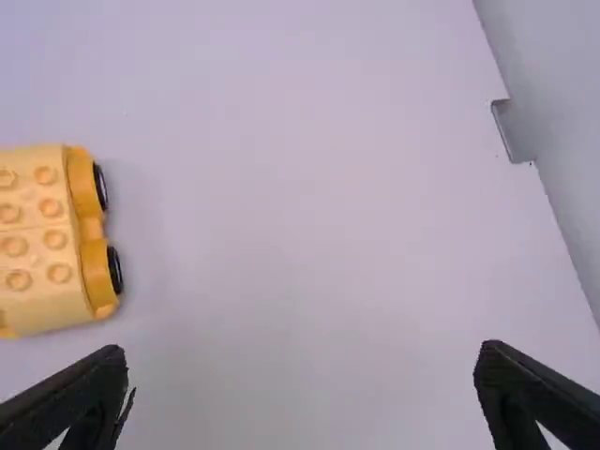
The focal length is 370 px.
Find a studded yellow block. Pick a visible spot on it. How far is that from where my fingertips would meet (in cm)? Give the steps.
Where the fingertips would meet: at (303, 364), depth ≈ 9.5 cm
Studded yellow block: at (57, 285), depth ≈ 16.6 cm
Ahead = object depth − fingertip depth = 16.6 − 9.5 = 7.1 cm
Right of the fingertips ≈ -11.2 cm
Down from the fingertips ≈ -0.9 cm
Total distance = √(ahead² + right² + down²) = √(7.1² + (-11.2)² + (-0.9)²) = 13.3 cm
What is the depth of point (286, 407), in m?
0.226
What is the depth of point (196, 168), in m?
0.240
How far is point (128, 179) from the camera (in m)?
0.225
